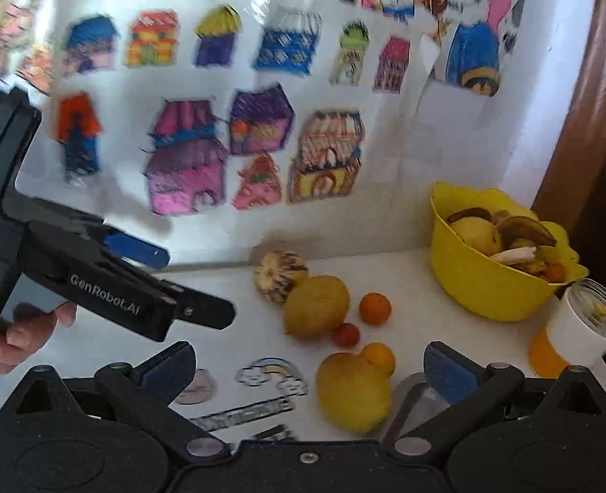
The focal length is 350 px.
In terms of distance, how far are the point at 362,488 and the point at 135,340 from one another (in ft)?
0.957

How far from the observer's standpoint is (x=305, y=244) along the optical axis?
1.337 ft

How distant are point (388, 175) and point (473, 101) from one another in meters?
0.153

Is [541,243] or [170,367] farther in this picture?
[541,243]

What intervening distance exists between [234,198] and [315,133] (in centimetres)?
10.0

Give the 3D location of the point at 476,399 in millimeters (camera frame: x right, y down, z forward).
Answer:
(39, 34, 68)

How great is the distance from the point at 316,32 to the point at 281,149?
4.59 inches

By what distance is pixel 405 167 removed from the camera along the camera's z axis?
40.3 centimetres

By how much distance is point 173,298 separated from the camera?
0.542 feet

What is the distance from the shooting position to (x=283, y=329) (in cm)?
33.3

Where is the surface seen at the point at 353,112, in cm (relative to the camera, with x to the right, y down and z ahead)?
(5.0, -13.4, 33.6)

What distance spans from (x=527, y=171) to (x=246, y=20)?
0.438 metres

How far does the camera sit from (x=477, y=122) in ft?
1.330

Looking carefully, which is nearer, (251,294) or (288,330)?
(288,330)

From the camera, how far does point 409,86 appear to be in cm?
34.2

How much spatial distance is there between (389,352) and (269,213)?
0.590 ft

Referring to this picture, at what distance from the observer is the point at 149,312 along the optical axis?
14.3 cm

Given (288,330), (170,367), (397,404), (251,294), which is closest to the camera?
(170,367)

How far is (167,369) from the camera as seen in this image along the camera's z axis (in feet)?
0.329

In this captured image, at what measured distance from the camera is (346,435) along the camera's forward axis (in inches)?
9.76

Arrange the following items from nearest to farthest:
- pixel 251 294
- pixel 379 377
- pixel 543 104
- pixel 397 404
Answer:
1. pixel 379 377
2. pixel 397 404
3. pixel 251 294
4. pixel 543 104

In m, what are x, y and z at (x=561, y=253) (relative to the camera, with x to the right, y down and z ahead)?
(0.329, 0.005, 0.365)

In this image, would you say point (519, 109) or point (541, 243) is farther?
point (519, 109)
